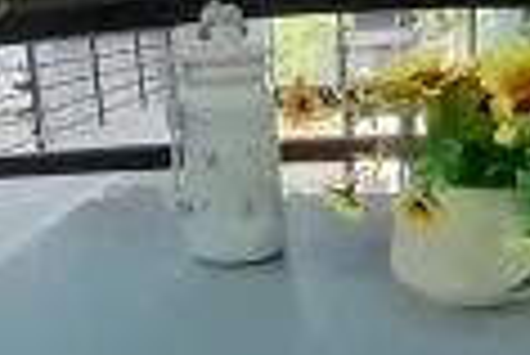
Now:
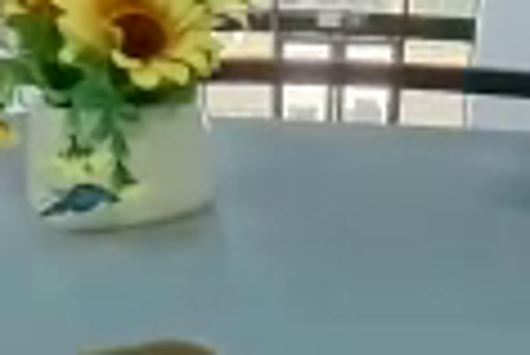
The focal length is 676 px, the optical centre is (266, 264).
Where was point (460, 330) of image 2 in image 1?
out of view
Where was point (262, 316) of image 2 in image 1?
out of view
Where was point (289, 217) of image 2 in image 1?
out of view
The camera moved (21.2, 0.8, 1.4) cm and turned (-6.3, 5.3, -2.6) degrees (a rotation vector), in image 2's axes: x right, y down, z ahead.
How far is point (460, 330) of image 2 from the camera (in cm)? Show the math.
Same point in image 1: out of view, so can't triangulate
Depth ≈ 32.5 cm
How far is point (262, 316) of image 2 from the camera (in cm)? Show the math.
Same point in image 1: out of view, so can't triangulate
Depth ≈ 33.4 cm
